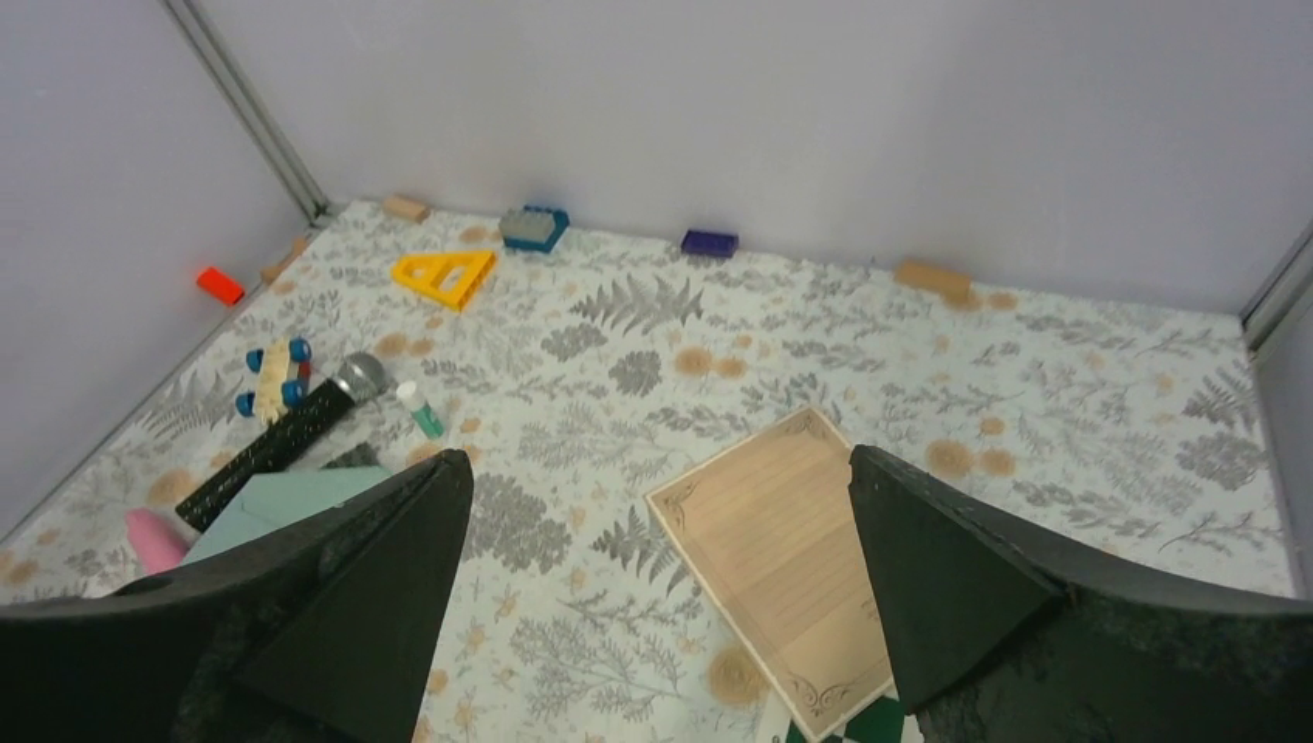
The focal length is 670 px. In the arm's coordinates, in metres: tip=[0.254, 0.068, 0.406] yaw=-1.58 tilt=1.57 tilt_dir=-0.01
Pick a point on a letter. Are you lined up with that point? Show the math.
Letter: at (781, 550)
Where the gripper would land if lowered vertically: below the picture
Error right in the picture ≈ 0.038 m
Error up in the picture ≈ 0.157 m
Picture right, in the arm's axes = (cos(yaw), sin(yaw)) = (cos(-1.58), sin(-1.58)) = (-0.009, -1.000)
Picture up, in the arm's axes = (-sin(yaw), cos(yaw)) = (1.000, -0.009)
Move = error right × picture right + error up × picture up = 0.038 × (-0.009, -1.000) + 0.157 × (1.000, -0.009) = (0.157, -0.039) m
Goal = tip + move = (0.254, 0.068) + (0.157, -0.039) = (0.411, 0.029) m
Length of the move = √(0.157² + (-0.039)²) = 0.162 m
Lined up (within 0.02 m)? 0.162 ≥ 0.02, so no
